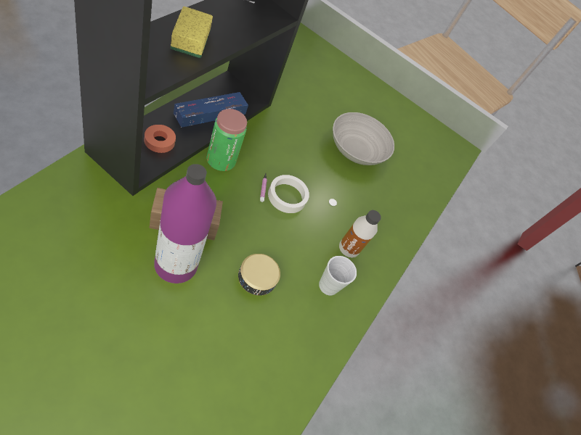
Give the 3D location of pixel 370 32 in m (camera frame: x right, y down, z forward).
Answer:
(0.247, -0.568, 1.501)

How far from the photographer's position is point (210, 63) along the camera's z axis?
952 mm

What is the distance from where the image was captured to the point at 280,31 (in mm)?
1088

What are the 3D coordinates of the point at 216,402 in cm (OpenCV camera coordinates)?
(-13.4, 33.4, 88.2)

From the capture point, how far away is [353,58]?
62.11 inches

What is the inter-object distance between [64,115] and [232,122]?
1123 mm

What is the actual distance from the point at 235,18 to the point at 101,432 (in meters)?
0.845

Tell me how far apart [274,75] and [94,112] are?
0.482m

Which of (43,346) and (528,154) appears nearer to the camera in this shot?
(43,346)

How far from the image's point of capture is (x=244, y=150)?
1.231 metres

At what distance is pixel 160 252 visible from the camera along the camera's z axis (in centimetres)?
91.2

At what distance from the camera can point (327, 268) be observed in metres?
1.013

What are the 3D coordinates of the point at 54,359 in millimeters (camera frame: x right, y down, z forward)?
(-406, 246, 842)

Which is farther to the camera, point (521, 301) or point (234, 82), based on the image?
point (521, 301)

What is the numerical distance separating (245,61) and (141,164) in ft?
1.360

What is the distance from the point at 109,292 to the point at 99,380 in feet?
0.546

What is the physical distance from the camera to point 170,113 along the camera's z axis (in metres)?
1.206

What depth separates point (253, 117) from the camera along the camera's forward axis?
51.34 inches

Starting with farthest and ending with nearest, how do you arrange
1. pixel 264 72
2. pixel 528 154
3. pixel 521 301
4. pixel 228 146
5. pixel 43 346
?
pixel 528 154 → pixel 521 301 → pixel 264 72 → pixel 228 146 → pixel 43 346

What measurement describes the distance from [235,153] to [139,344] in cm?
47.2

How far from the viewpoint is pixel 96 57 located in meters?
0.844

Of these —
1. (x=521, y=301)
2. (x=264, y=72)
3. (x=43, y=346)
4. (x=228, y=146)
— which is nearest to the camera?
(x=43, y=346)
